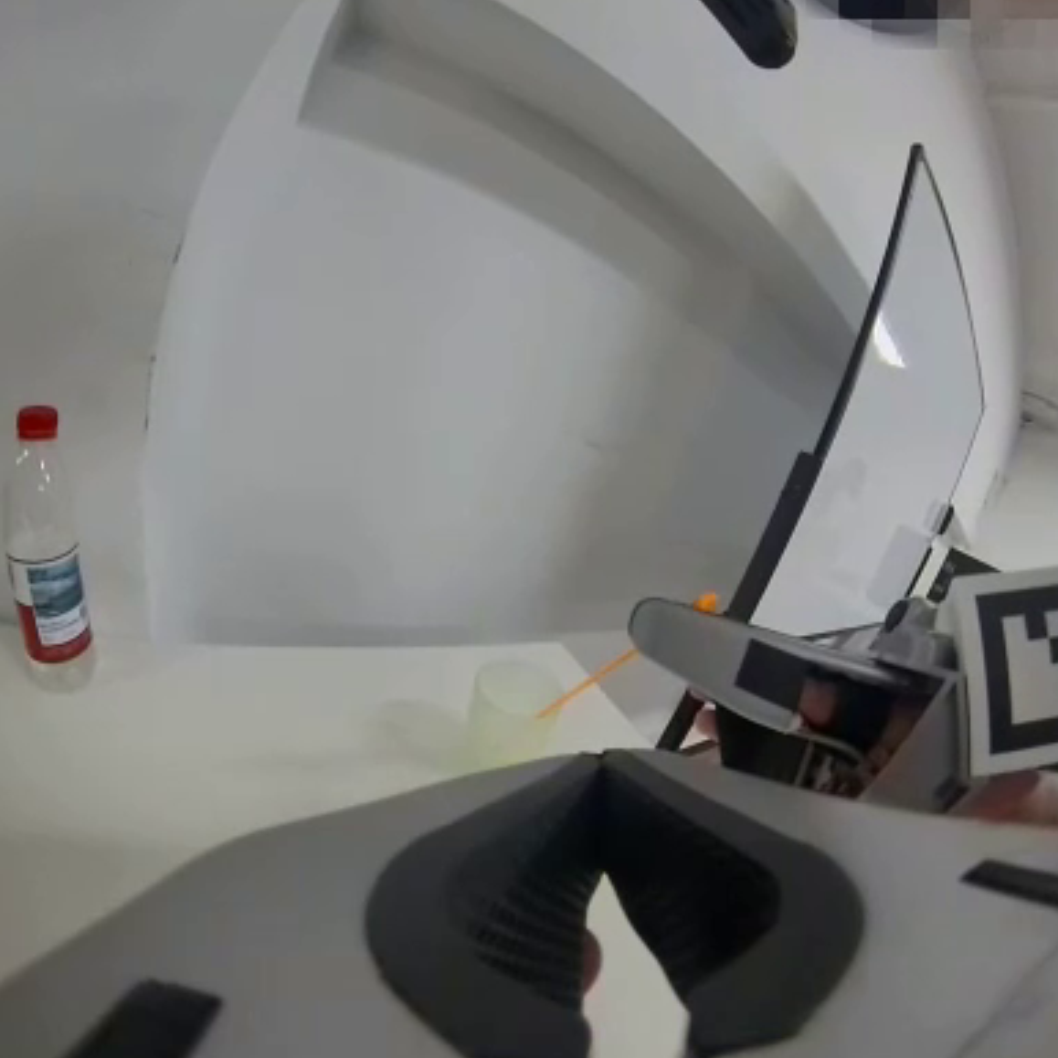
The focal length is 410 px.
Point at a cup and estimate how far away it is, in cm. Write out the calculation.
Pixel: (502, 730)
Edges: (469, 710), (553, 726)
Apparent size = √((553 - 469)² + (726 - 710)²) = 86 px
Actual size ≈ 7.3 cm
Distance from the camera = focal length × actual size / apparent size = 410 × 7.3 / 86 = 34.8 cm
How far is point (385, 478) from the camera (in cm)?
53.6
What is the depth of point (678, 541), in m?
0.911
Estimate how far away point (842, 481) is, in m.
0.584
